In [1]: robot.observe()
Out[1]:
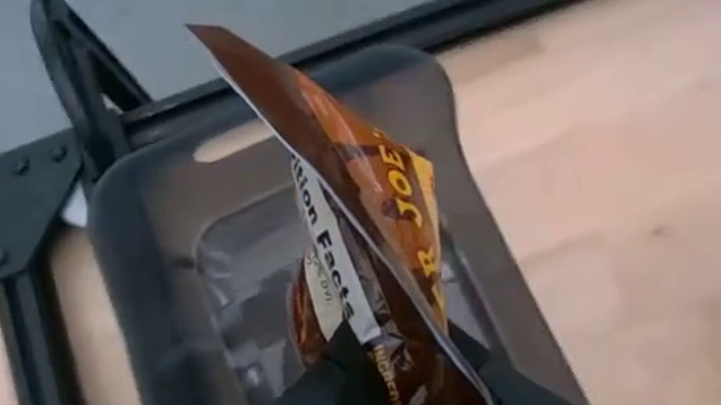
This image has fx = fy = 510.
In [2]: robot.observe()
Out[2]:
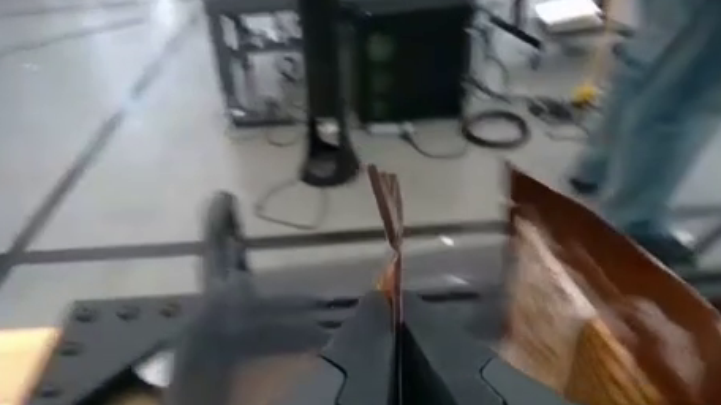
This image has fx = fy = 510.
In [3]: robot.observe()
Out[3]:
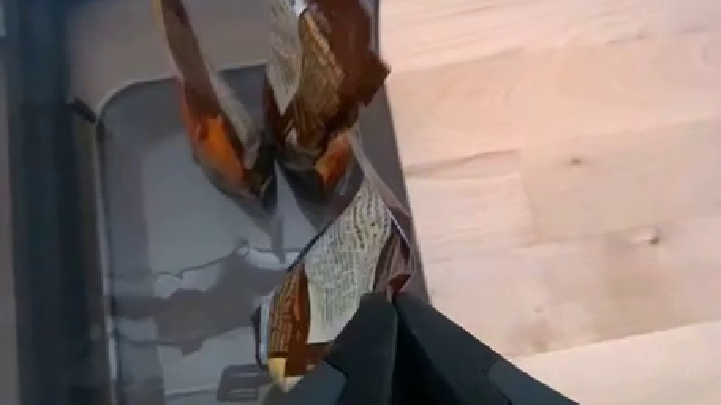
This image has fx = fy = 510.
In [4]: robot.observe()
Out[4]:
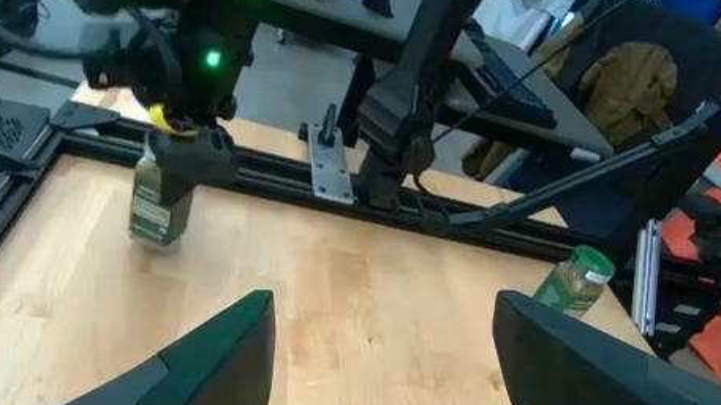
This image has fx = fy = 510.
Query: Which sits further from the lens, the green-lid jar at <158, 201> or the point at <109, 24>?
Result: the green-lid jar at <158, 201>
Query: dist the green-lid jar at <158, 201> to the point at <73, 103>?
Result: 0.243 m
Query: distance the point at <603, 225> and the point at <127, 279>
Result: 0.727 m
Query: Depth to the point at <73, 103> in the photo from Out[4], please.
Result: 0.590 m
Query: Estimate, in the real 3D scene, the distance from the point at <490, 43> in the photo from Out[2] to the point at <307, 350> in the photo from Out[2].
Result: 2.679 m
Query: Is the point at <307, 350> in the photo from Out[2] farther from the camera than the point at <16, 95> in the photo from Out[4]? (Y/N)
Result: N
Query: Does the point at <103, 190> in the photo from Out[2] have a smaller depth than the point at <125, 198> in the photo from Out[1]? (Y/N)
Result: N
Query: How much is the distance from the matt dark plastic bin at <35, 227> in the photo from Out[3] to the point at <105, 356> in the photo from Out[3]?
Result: 0.062 m
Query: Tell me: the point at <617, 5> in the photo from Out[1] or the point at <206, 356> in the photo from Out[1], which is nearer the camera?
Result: the point at <206, 356> in the photo from Out[1]
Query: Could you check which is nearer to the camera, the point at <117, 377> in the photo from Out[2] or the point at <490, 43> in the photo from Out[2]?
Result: the point at <117, 377> in the photo from Out[2]
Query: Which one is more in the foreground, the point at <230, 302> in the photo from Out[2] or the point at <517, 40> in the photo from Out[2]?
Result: the point at <230, 302> in the photo from Out[2]
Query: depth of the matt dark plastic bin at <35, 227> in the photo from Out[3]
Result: 0.206 m
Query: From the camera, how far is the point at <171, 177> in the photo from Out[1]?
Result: 0.248 m
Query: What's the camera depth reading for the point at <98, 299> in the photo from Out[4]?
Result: 0.409 m
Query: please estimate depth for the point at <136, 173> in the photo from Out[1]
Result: 0.241 m
